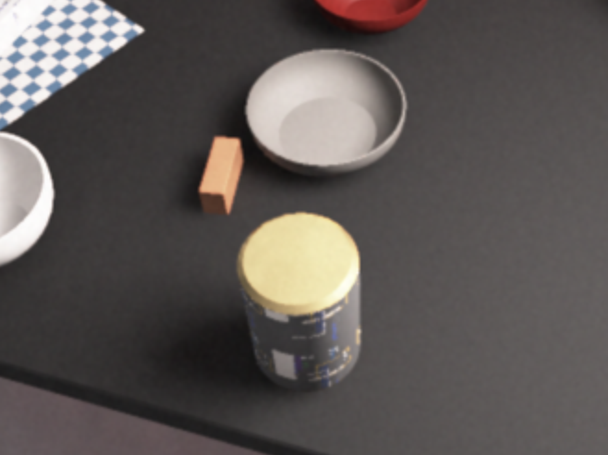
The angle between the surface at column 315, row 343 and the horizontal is 90°.
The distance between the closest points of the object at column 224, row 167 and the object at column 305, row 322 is 9.7 cm.
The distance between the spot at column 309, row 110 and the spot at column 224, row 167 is 10.7 cm.
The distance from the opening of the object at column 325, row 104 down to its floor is 3.2 cm.
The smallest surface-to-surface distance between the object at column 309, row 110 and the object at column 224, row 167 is 1.1 cm.
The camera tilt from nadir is 37°.
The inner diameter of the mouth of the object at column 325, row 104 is 12.4 cm.
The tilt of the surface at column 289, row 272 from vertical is 90°.
